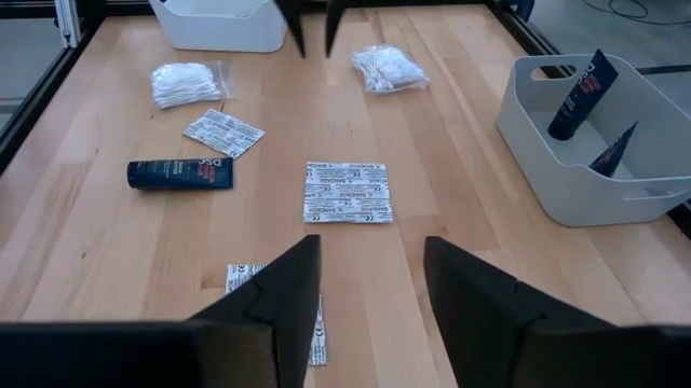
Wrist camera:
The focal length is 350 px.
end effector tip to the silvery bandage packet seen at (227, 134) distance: 36.8 centimeters
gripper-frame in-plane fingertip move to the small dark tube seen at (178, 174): left by 18.3 centimeters; down by 5.4 centimeters
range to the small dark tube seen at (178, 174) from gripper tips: 31.7 centimeters
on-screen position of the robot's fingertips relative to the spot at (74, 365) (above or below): above
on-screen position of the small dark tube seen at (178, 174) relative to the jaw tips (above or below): above
